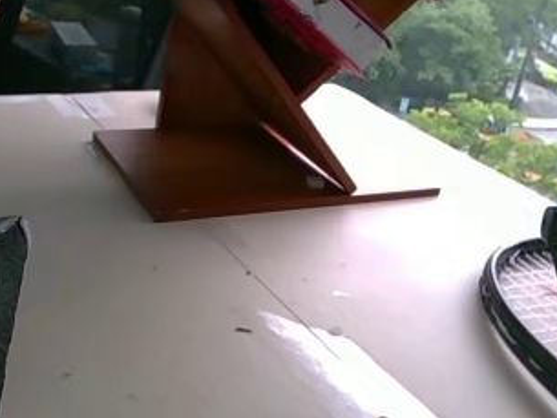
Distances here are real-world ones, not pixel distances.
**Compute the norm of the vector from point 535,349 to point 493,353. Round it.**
Best guess: 1 inch.

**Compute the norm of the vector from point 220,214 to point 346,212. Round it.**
Best guess: 4 inches.

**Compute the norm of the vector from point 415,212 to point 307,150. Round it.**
Best guess: 4 inches.

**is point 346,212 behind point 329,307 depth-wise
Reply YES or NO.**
YES

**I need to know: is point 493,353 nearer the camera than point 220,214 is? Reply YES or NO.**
YES

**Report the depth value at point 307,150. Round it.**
That's 25 inches.

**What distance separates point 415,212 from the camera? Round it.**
Looks like 24 inches.

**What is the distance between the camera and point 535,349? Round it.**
It's about 17 inches away.

